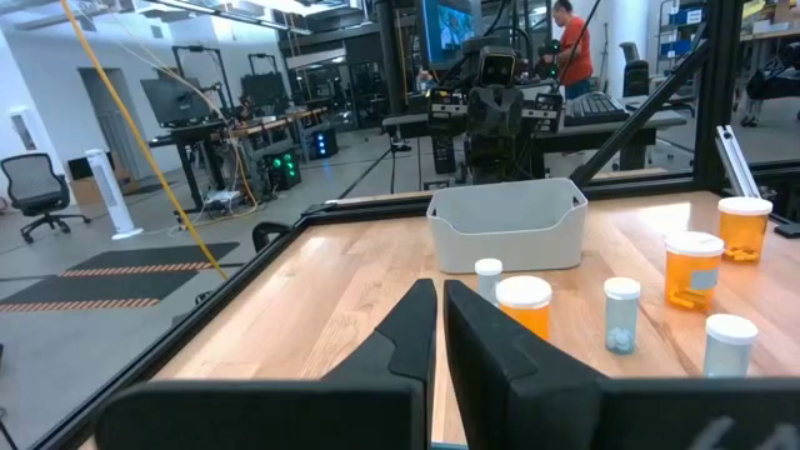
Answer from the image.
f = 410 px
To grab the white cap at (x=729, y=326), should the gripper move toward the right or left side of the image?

Right.

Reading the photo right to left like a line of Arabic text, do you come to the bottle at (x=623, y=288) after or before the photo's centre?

Before.

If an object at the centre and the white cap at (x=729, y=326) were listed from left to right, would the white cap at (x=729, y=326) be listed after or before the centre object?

After.

